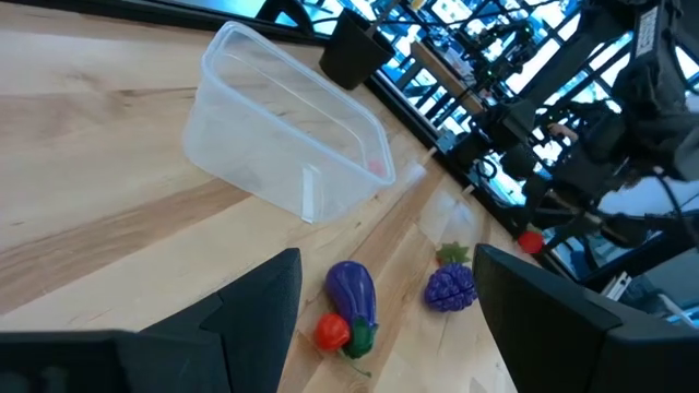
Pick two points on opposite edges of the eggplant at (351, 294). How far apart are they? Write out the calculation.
Real size ≈ 7.0 cm
Edge pixels: (342, 262), (368, 351)
Size in the image = √((368 − 342)² + (351 − 262)²) = 93 px
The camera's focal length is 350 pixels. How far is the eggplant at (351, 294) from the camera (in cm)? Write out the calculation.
Distance = focal length × real size ÷ size in the image = 350 × 7.0 ÷ 93 = 26.3 cm
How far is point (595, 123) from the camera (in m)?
0.462
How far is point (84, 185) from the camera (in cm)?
21.5
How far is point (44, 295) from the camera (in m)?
0.169
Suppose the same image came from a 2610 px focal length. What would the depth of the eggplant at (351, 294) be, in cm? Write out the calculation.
Distance = focal length × real size ÷ size in the image = 2610 × 7.0 ÷ 93 = 196.5 cm
